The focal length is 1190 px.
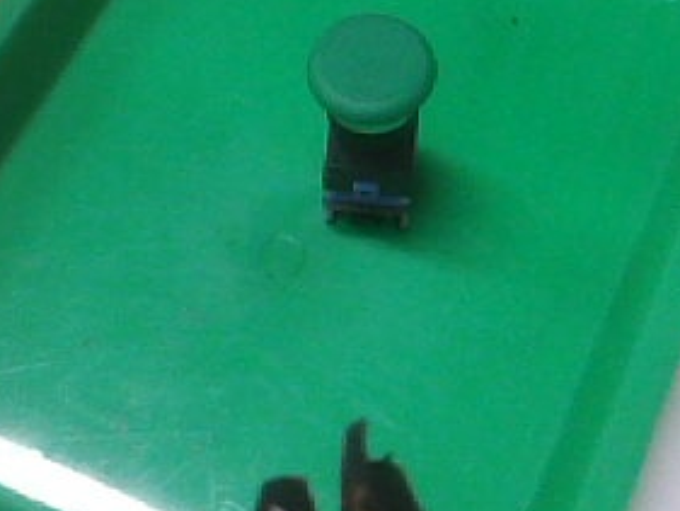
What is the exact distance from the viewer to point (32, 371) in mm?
384

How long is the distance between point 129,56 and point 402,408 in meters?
0.167

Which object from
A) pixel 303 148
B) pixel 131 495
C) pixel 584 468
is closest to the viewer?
pixel 584 468

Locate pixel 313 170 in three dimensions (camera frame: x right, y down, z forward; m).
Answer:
(-0.009, -0.030, 0.416)

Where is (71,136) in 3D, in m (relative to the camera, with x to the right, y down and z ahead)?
(-0.096, -0.042, 0.423)

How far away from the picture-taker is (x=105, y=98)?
43.0 cm

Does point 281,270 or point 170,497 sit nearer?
point 170,497

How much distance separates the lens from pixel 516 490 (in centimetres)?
36.5

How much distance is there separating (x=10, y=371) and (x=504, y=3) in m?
0.222

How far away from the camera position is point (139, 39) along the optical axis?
44.1 cm

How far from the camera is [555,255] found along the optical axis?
399 mm

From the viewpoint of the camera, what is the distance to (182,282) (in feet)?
1.305

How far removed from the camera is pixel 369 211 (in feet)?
1.292

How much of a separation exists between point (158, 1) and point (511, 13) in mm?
133

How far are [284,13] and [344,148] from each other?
10.0 cm

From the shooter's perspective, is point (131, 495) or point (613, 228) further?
point (613, 228)

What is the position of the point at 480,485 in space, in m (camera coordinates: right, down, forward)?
(0.043, 0.070, 0.366)

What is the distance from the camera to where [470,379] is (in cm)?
38.1

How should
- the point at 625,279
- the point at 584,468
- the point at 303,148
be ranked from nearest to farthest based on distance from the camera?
the point at 584,468 < the point at 625,279 < the point at 303,148

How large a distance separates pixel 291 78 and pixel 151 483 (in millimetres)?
155

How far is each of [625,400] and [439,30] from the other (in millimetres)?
162

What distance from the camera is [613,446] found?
34.5 cm
